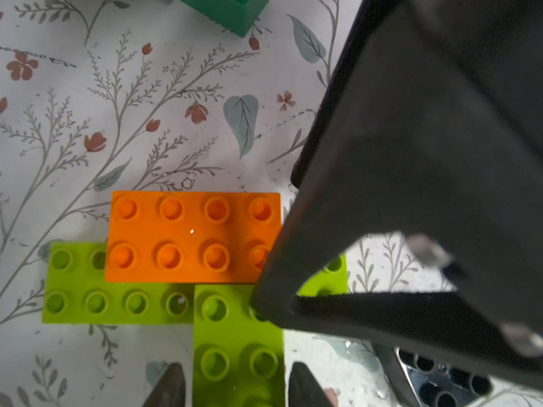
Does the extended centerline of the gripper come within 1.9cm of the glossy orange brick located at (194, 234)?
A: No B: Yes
A: No
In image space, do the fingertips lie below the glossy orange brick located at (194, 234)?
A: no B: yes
B: yes
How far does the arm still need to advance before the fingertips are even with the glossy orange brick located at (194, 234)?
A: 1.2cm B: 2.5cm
B: 2.5cm
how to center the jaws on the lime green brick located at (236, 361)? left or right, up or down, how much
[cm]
Left by 0.2cm, then up by 0.9cm.
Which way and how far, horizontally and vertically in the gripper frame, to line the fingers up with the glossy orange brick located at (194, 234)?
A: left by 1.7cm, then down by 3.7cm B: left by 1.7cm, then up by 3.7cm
B: left by 1.7cm, then up by 3.7cm
